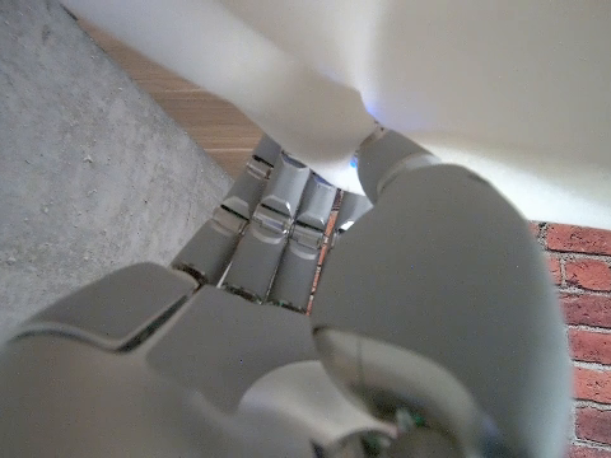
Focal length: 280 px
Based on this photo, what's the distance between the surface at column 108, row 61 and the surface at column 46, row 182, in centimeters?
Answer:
18.3
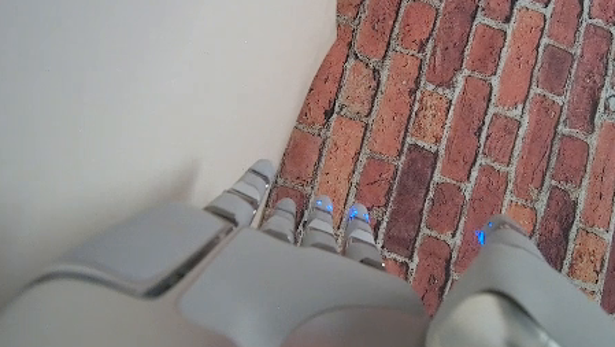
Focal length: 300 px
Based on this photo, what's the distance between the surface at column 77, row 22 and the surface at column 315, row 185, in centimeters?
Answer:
43.9
